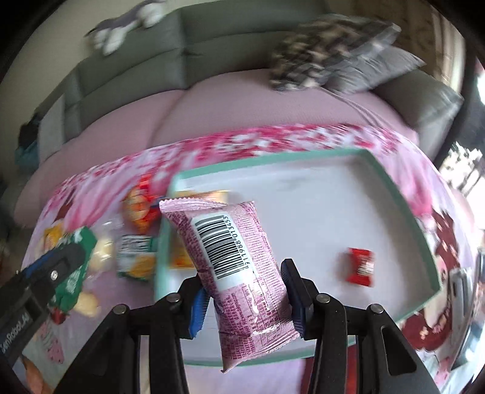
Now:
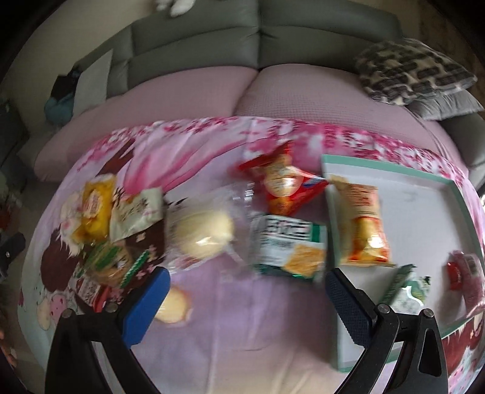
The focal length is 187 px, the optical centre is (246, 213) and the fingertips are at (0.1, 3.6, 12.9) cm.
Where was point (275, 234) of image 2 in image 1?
[126, 250]
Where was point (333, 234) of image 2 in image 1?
[163, 244]
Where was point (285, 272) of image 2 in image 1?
[132, 276]
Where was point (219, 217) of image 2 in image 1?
[102, 242]
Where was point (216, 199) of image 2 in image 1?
[102, 229]
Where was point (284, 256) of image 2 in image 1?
[130, 264]
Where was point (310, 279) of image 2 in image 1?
[147, 280]
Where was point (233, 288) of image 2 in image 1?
[116, 290]
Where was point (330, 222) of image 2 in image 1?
[162, 235]
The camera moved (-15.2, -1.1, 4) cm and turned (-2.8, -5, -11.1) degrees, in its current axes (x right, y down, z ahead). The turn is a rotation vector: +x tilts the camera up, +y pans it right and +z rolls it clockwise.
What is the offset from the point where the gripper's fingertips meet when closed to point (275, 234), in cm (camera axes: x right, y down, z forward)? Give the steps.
Same point in image 1: (126, 250)
Lens distortion: too large to triangulate
Depth ≈ 15.7 cm
Right of the camera = (x - centre x) · depth / focal length = (275 - 246) · 15.7 / 187 = 2.4 cm
Down from the camera = (y - centre y) · depth / focal length = (234 - 213) · 15.7 / 187 = 1.8 cm
Offset = (right, down, depth) - fingertips = (2.4, 1.8, 15.7) - (0.1, 3.6, 12.9) = (2.3, -1.8, 2.8) cm
Between the fingers? no
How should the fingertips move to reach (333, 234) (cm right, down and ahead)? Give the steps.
Same point in image 1: (163, 244)
Lens distortion: too large to triangulate
Depth ≈ 15.0 cm
Right of the camera ≈ 7.7 cm
Down from the camera ≈ 1.8 cm
Offset = (right, down, depth) - fingertips = (7.7, 1.8, 15.0) - (0.1, 3.6, 12.9) = (7.6, -1.8, 2.1) cm
Between the fingers? no
